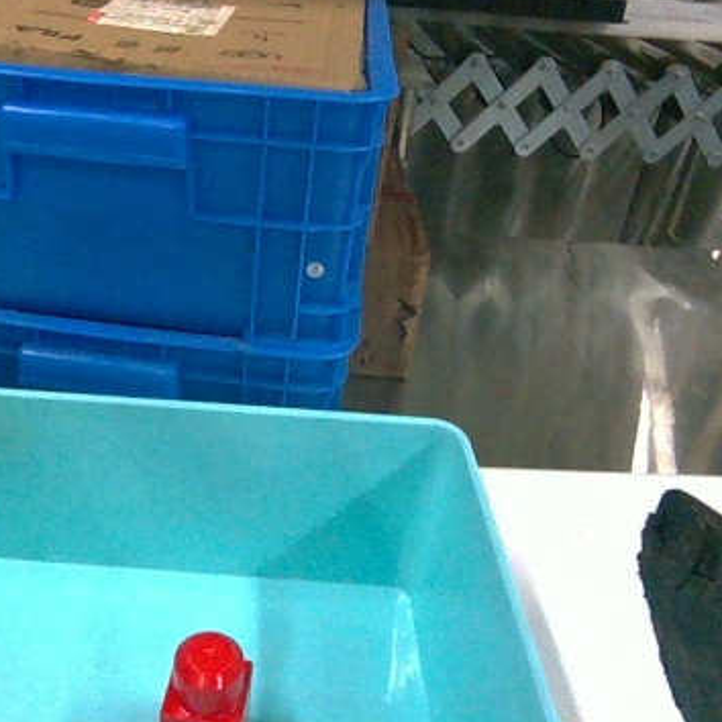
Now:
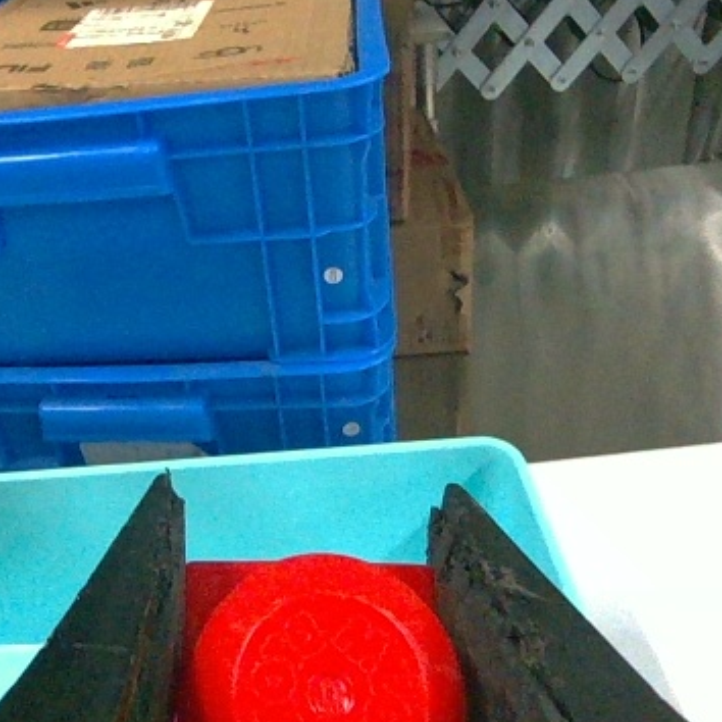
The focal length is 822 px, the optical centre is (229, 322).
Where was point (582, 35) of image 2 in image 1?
[550, 108]
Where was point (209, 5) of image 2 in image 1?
[231, 10]
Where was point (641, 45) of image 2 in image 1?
[600, 128]
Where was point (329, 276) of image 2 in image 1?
[312, 269]
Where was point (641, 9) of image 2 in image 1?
[606, 94]
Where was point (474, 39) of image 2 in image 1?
[452, 93]
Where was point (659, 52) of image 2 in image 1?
[616, 136]
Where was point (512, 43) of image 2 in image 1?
[486, 104]
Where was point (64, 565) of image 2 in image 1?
[40, 485]
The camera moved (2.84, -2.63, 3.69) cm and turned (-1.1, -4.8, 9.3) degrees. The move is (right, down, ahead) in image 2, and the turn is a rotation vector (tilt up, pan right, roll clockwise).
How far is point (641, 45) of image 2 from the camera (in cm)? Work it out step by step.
Same point in image 1: (600, 128)
Lens distortion: small
Without the rotation = (600, 128) rotated by (1.1, 4.8, -9.3) degrees = (648, 37)
Disparity in y = 37 - 45 = -8 px, too small to triangulate
Depth by eye ≈ 125.6 cm
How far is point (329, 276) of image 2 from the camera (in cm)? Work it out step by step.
Same point in image 1: (312, 269)
Lens distortion: small
Without the rotation = (312, 269) rotated by (1.1, 4.8, -9.3) degrees = (371, 234)
Disparity in x = 371 - 329 = 42 px
Pixels from centre = 371 - 229 = 142 px
Depth = (focal length × move right - pixels from centre × move ahead) / disparity = (822 × 2.84 - 142 × 3.69) / 42 = (2334.48 - 523.98) / 42 = 1810.5 / 42 = 43.1 cm
